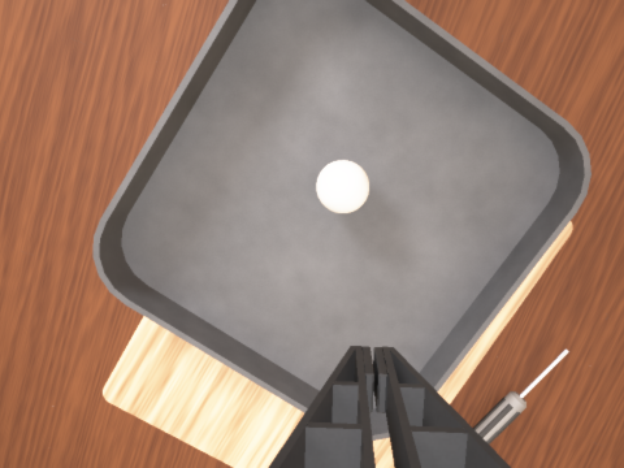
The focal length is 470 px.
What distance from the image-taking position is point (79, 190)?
1.254 ft

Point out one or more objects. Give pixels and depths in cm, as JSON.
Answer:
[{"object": "screwdriver", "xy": [508, 408], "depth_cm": 38.5}, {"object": "tray", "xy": [303, 268], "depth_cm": 38.3}, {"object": "ball", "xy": [342, 186], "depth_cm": 32.9}]

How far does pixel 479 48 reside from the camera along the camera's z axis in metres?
0.35

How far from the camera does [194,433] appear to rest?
0.42m

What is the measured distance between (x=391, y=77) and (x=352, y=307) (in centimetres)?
18.6

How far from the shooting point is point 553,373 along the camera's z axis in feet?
1.30

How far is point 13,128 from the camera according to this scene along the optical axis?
37.5 cm

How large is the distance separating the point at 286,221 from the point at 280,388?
0.13m

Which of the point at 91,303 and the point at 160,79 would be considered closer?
the point at 160,79

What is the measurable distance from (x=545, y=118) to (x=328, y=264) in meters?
0.20

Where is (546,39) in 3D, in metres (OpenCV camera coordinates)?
(0.179, -0.148, 0.346)

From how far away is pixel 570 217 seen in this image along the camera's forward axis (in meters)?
0.33

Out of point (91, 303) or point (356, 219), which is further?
point (91, 303)

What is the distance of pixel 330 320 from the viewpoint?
39.0cm

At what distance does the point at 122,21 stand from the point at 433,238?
0.955 feet

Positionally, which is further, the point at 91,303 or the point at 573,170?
the point at 91,303

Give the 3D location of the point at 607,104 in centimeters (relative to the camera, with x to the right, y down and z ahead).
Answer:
(23.1, -10.1, 35.3)

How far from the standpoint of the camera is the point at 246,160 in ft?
1.21
